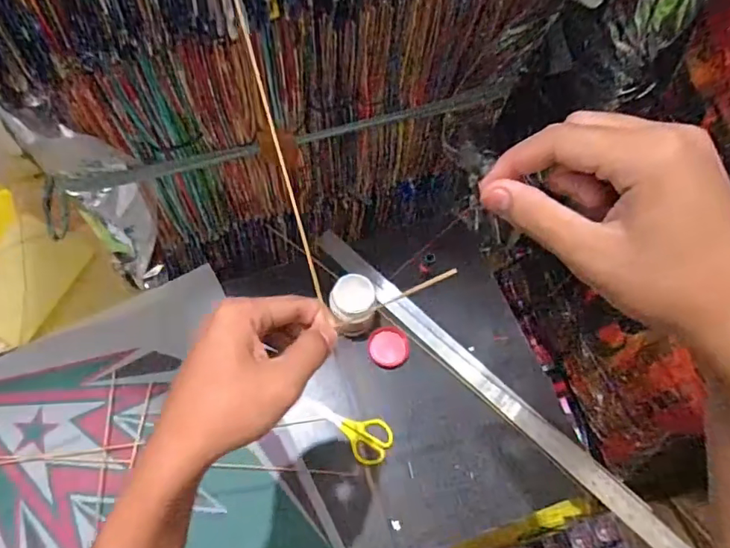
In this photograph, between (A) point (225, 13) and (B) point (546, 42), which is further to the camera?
(B) point (546, 42)

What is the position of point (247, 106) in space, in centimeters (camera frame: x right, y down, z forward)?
(-13.6, -19.2, 59.0)

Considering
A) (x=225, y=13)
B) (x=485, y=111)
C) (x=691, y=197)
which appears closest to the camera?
(x=691, y=197)

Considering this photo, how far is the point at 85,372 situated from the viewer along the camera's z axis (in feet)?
2.128

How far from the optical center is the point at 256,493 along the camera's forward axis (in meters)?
0.606

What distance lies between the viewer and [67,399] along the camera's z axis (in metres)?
0.631

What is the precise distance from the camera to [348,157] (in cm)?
74.8

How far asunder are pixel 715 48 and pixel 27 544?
34.91 inches

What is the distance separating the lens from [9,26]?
15.64 inches

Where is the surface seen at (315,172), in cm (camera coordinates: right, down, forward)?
(-7.3, -14.6, 75.0)

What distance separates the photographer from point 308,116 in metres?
0.656

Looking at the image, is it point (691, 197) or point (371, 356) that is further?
point (371, 356)

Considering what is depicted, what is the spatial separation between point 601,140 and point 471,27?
426 millimetres

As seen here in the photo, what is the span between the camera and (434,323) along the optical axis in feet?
2.327

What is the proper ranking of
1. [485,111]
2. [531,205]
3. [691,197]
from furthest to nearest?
[485,111] → [531,205] → [691,197]

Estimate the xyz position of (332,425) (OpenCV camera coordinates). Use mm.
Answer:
(-41, 187, 642)

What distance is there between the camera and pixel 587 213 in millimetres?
270

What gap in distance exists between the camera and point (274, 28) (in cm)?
50.2

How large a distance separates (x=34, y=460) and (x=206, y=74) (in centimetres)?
49.8

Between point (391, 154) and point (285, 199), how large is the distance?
170 mm

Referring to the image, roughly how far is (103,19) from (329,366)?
1.474ft

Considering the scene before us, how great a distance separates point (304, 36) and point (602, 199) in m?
0.380

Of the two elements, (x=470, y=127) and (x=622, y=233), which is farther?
(x=470, y=127)
